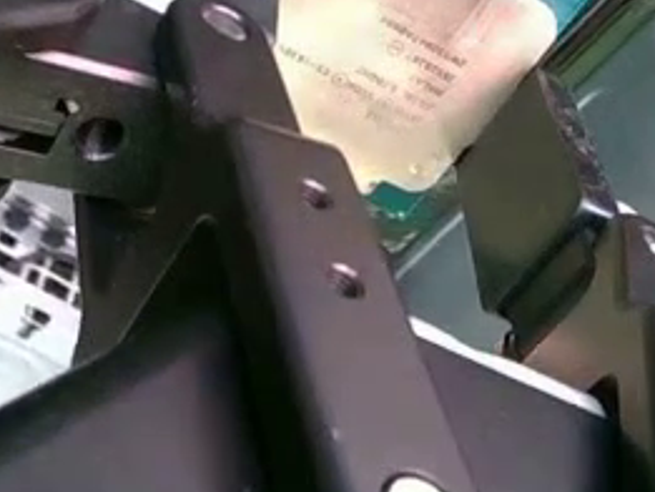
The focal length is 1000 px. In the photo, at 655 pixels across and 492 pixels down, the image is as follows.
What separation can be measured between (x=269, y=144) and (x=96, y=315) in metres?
0.031

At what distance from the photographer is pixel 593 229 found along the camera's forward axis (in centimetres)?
13.1

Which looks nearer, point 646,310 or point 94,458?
point 94,458

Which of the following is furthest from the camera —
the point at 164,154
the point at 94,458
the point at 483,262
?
the point at 483,262

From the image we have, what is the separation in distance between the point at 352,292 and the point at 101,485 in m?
0.027

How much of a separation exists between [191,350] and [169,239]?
2.2cm

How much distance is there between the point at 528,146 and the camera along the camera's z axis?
148 millimetres

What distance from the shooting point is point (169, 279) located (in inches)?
3.77

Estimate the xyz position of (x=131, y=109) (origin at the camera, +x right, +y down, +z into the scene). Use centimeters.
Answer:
(-2.1, -1.5, 10.6)

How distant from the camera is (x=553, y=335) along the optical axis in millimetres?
125

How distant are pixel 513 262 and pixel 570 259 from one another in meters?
0.012

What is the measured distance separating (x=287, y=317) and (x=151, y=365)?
0.011 meters

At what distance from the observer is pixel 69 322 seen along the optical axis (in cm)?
31.5

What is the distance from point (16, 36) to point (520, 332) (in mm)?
74

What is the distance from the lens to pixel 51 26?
10.0cm

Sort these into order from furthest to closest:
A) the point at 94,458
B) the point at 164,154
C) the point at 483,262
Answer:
the point at 483,262
the point at 164,154
the point at 94,458

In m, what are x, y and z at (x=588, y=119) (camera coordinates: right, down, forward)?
(0.088, -0.043, 0.335)

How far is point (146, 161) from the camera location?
0.110 m

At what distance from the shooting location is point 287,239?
8.3cm

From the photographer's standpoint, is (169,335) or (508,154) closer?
(169,335)

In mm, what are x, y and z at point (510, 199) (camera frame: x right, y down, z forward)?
(27, -7, 147)

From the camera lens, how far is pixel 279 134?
0.314ft
